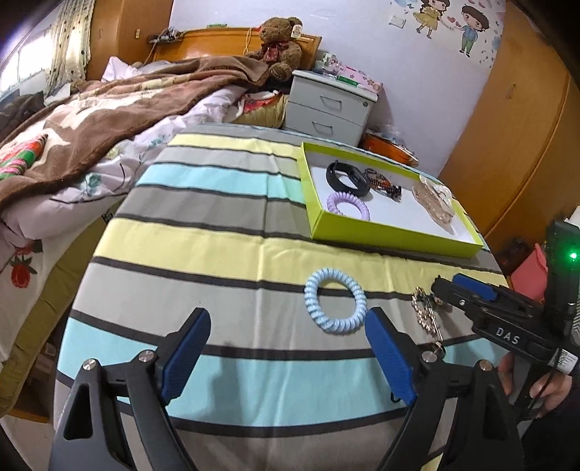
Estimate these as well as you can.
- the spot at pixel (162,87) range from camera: 0.692 metres
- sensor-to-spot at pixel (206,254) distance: 0.169 metres
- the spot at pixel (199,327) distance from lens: 0.099 metres
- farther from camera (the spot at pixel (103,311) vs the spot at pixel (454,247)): the spot at pixel (454,247)
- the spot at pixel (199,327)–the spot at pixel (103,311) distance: 0.091 metres
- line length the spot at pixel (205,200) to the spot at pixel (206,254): 0.068 metres
